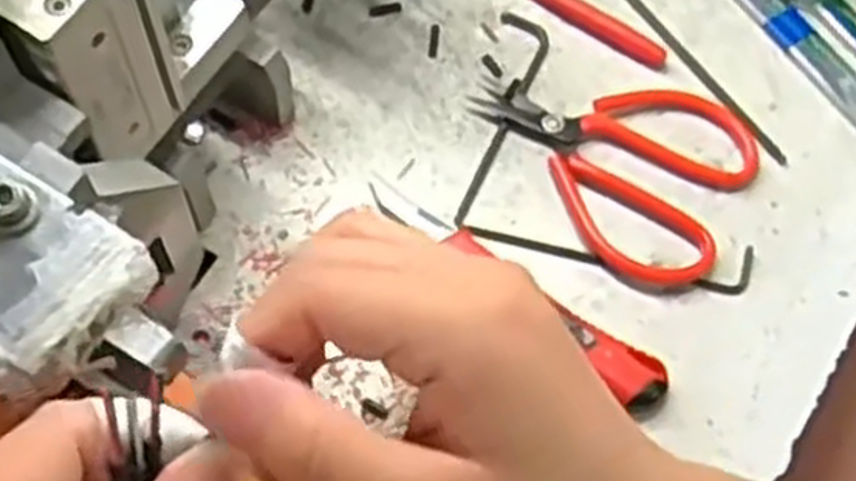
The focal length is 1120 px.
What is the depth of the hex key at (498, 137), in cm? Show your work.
Endpoints: (532, 21), (456, 225)
True span ≈ 10.0 cm
Span in pixels = √((532 - 456)² + (225 - 21)²) = 218 px
Distance from the camera = focal length × true span / span in pixels = 1120 × 10.0 / 218 = 51.4 cm
